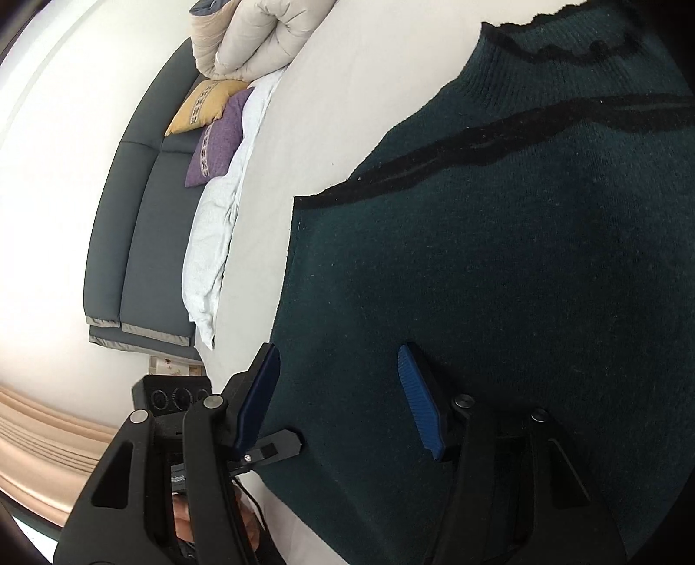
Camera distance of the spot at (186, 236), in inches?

60.3 inches.

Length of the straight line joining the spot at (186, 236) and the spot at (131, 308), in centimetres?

Estimated: 62.9 centimetres.

